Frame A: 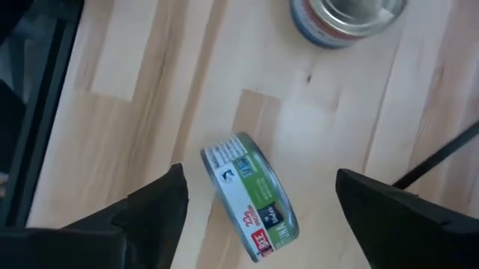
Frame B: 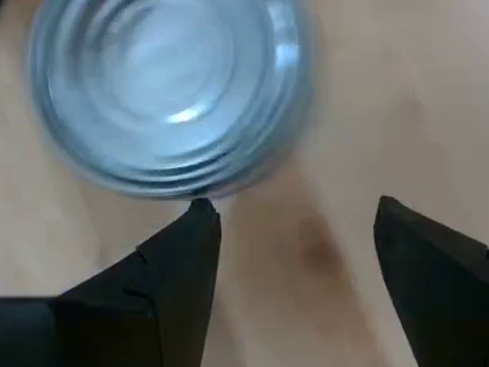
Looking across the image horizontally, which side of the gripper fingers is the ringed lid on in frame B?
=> left
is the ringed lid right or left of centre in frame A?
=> right
